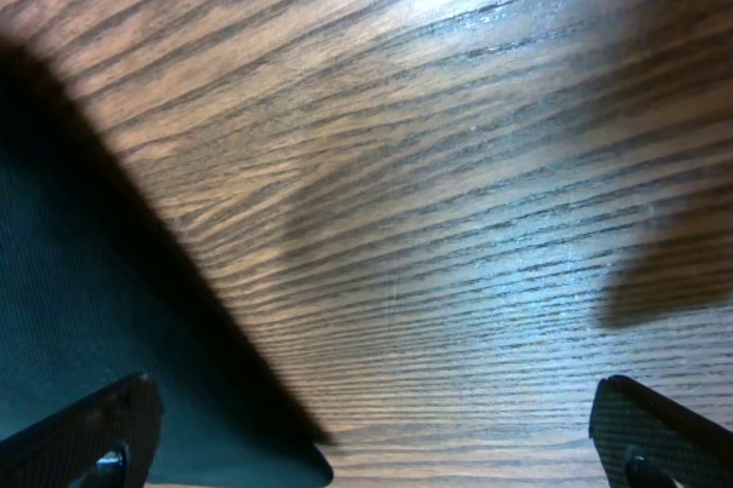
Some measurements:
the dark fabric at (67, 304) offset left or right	3.7 inches left
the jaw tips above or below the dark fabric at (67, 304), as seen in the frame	below
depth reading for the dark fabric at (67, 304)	5.4 inches
